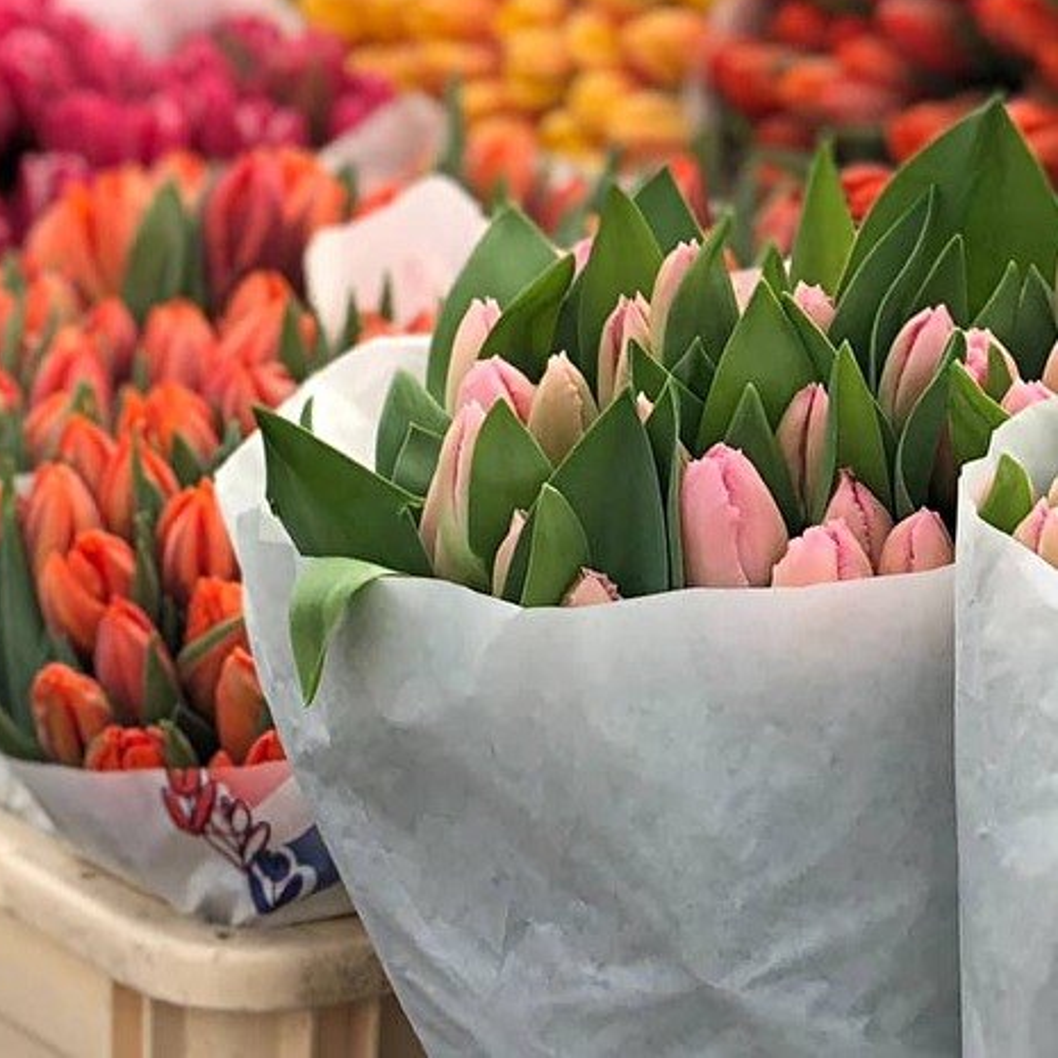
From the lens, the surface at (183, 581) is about 1.97 metres away.
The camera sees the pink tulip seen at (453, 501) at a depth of 1.68 metres.
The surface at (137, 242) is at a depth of 2.36 metres.
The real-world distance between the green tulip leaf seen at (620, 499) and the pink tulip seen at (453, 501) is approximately 0.07 metres.
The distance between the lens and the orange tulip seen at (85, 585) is 1.97 metres.
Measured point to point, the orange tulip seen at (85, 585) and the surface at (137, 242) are 0.42 metres apart.
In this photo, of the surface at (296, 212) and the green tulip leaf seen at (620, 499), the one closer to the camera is the green tulip leaf seen at (620, 499).
